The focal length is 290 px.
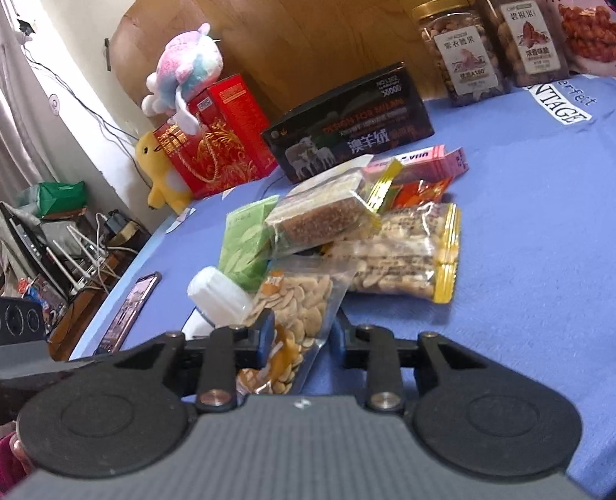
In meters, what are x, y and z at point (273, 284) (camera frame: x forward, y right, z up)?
(0.168, -0.020, -0.021)

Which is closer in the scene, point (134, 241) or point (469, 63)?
point (469, 63)

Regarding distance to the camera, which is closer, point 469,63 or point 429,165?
point 429,165

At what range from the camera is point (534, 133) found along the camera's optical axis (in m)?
0.174

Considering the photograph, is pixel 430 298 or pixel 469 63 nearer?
pixel 430 298

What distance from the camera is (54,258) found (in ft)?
1.892

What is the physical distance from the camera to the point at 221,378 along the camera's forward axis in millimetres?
64

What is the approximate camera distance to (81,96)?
0.572 metres

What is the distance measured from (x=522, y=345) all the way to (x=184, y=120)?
0.516 meters

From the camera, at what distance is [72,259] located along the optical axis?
25.76 inches

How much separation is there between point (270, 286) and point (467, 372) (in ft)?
0.403

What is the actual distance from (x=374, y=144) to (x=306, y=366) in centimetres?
26.3

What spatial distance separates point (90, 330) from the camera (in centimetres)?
42.7

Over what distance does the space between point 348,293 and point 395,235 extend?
0.045 meters

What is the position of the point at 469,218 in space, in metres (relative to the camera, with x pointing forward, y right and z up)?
(0.159, 0.101, 0.019)

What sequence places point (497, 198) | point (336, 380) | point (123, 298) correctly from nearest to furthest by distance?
point (336, 380)
point (497, 198)
point (123, 298)

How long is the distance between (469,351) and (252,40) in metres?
0.569

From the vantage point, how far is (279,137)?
1.115 ft

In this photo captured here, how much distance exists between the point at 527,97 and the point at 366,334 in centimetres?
33.4

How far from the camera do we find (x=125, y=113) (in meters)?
0.640

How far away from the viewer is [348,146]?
320mm

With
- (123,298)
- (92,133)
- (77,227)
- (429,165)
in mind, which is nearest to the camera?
(429,165)

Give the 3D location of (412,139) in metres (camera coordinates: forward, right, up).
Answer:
(0.290, 0.117, 0.123)
